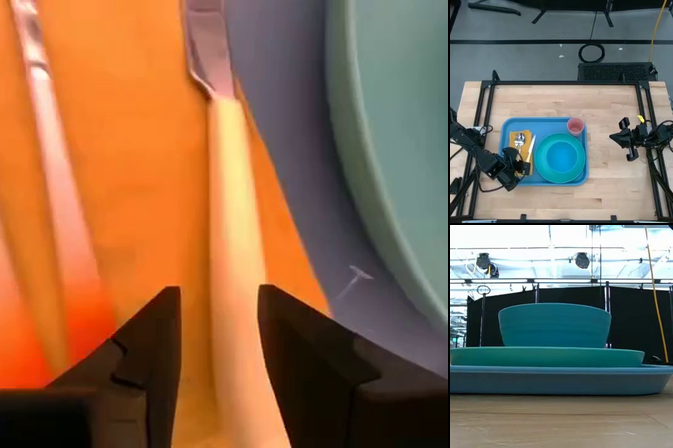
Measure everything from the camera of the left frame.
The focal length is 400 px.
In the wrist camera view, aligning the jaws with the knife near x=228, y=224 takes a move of 0.5 cm right and 1.5 cm up.
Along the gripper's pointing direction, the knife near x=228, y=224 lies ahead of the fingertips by 1.7 cm.
